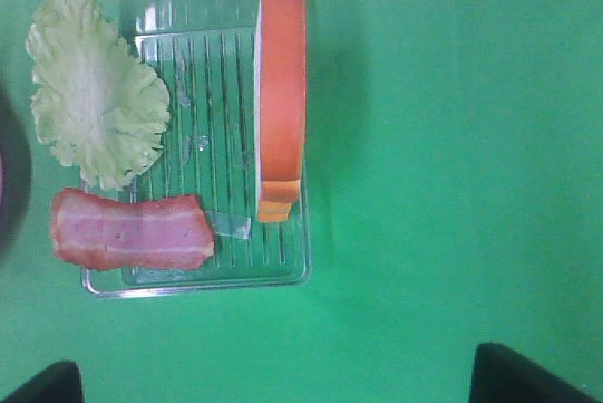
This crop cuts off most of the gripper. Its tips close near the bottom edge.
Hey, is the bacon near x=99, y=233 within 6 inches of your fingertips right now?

Nope.

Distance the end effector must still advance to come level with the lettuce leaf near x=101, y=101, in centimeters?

Something like 26.0 centimeters.

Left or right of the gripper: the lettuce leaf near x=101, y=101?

I'm going with left.

